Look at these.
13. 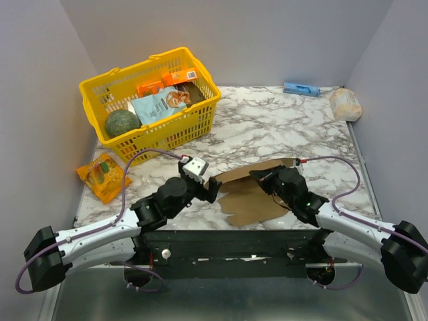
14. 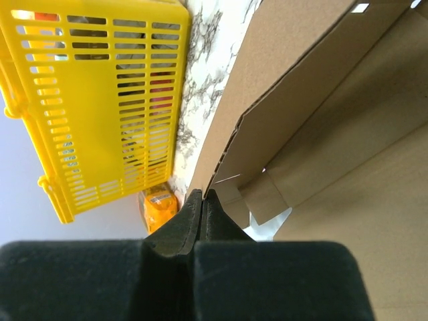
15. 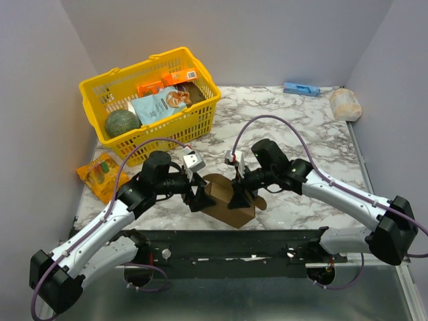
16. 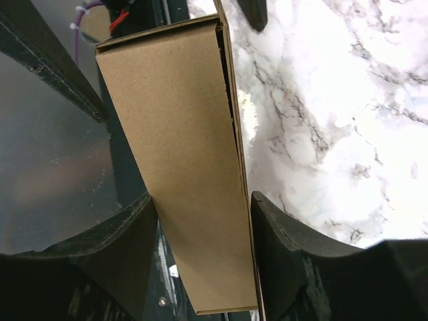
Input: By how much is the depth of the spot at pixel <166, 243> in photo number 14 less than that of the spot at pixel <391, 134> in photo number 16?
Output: 6 in
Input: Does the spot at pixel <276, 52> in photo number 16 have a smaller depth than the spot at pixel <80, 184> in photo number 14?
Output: Yes
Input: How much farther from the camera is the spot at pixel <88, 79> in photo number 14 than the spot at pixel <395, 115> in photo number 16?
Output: 4 in
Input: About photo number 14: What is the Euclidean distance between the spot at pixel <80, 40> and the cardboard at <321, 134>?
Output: ~12 in
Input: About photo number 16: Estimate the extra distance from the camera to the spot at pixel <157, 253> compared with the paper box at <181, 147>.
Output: ~9 in
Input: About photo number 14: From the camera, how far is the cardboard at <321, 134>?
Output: ~8 in
